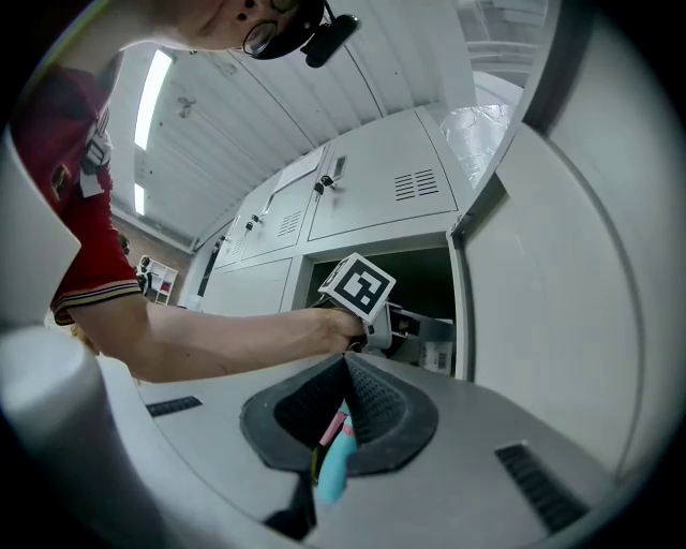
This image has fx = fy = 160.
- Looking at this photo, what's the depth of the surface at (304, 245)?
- 0.315 metres
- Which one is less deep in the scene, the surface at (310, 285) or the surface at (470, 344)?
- the surface at (470, 344)
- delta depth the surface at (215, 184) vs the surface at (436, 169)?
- 1.682 metres
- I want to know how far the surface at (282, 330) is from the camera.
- 0.174 metres
